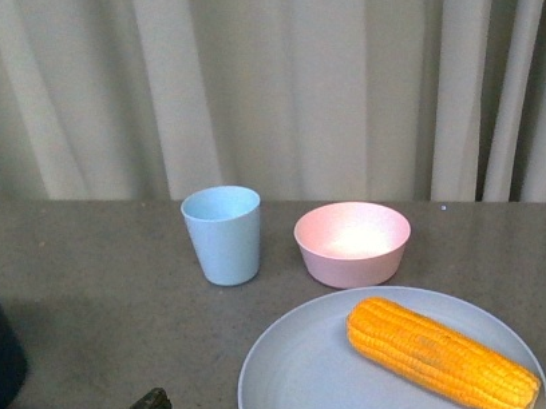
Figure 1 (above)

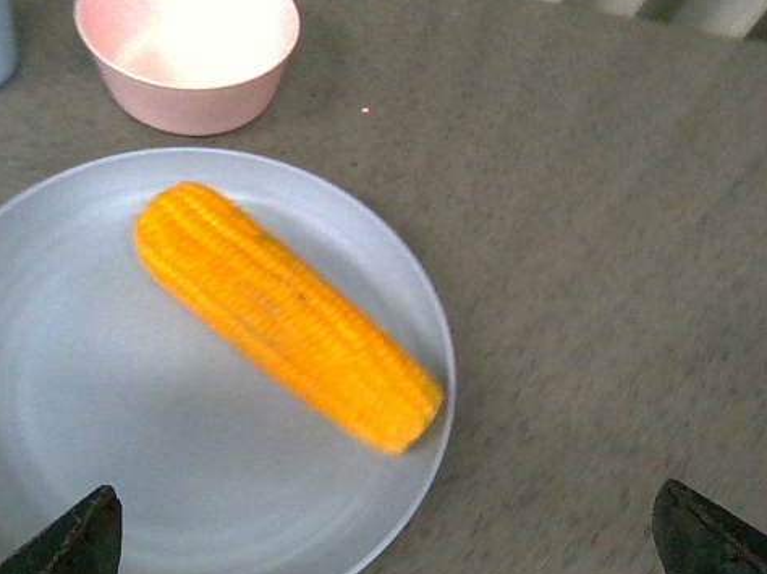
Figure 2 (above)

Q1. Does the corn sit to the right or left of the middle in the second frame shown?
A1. left

